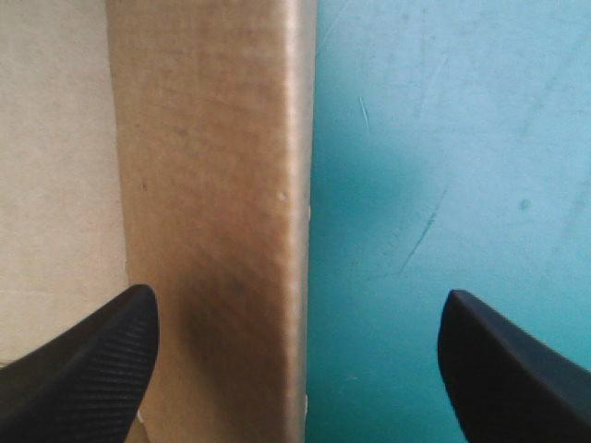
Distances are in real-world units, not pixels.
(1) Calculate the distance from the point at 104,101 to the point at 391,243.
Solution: 0.129 m
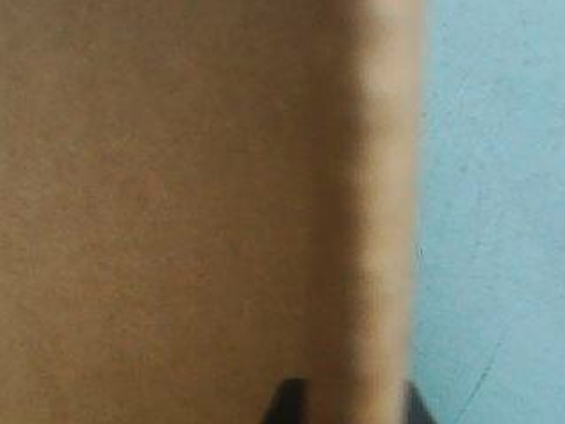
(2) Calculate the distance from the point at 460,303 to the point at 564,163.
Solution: 0.071 m
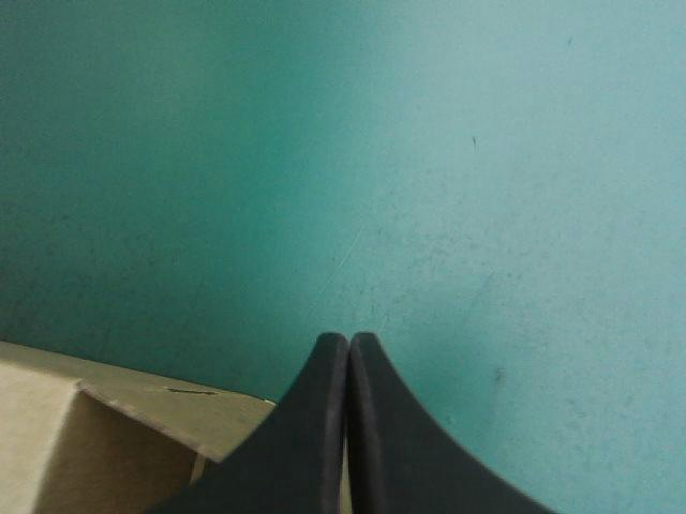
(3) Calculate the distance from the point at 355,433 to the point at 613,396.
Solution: 0.247 m
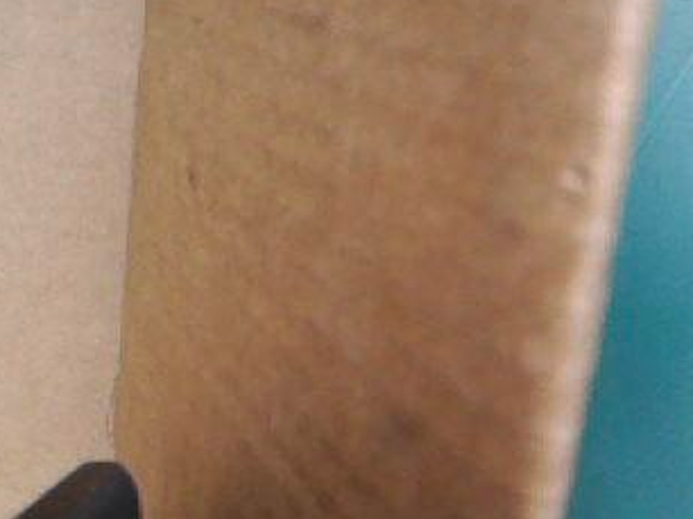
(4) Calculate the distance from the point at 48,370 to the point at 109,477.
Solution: 0.084 m
